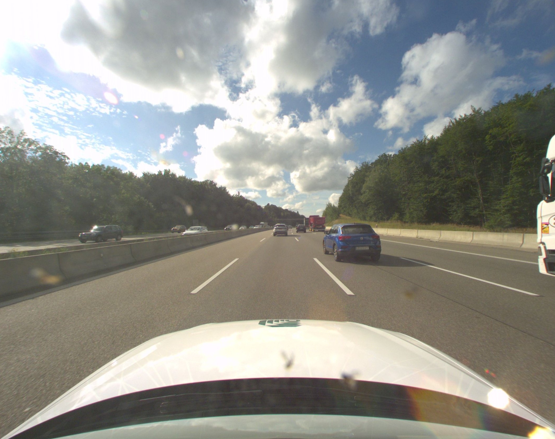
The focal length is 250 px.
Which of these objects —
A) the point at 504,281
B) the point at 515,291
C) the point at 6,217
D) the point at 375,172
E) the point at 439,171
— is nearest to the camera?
the point at 515,291

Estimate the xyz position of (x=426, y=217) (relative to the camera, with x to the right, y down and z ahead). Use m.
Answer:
(33.37, -0.40, 57.02)

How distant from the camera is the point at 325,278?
23.2 ft

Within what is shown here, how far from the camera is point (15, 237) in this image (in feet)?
86.9

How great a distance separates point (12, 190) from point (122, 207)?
16623 millimetres

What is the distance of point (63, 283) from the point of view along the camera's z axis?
703 cm

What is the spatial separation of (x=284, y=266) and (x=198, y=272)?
9.92ft

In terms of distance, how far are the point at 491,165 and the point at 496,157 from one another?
6.70m

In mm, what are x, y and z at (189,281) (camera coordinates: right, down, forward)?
(-2457, 1727, 7127)

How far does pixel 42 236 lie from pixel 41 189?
13.1 m

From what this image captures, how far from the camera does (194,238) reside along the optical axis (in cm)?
1874

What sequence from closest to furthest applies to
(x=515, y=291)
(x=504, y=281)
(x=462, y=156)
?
(x=515, y=291)
(x=504, y=281)
(x=462, y=156)

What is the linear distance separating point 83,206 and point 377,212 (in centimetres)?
7247

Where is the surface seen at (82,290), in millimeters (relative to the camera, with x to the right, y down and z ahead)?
(-4702, 1698, 6090)

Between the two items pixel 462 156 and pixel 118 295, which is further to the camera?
pixel 462 156

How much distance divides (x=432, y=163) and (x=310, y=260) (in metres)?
55.3

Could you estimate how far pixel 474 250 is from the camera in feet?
44.5

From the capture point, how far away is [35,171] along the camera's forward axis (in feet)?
119

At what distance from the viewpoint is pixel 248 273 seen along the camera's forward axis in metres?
7.97

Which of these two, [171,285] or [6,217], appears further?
[6,217]

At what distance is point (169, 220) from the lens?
7266 centimetres

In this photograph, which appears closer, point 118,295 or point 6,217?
point 118,295

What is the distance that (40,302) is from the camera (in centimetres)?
519
